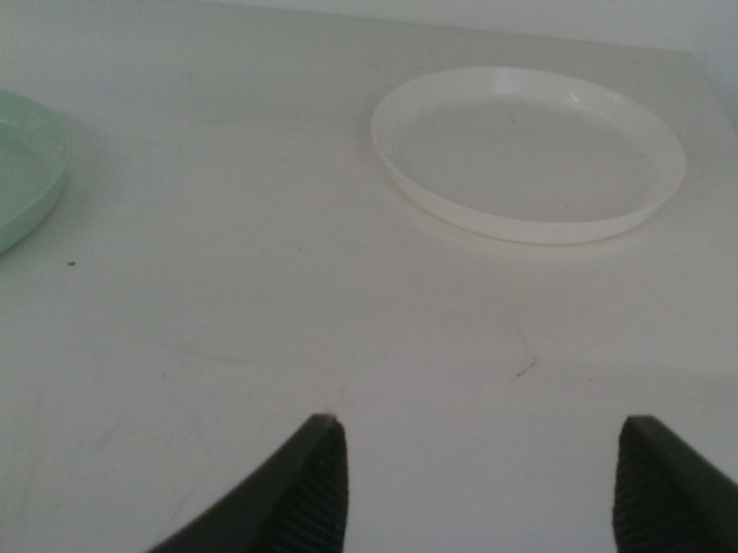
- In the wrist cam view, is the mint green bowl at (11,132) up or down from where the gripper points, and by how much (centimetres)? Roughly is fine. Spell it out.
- one centimetre up
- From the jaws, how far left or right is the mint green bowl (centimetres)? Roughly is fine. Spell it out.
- twenty-six centimetres left
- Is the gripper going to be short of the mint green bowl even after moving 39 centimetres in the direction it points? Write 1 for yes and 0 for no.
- 0
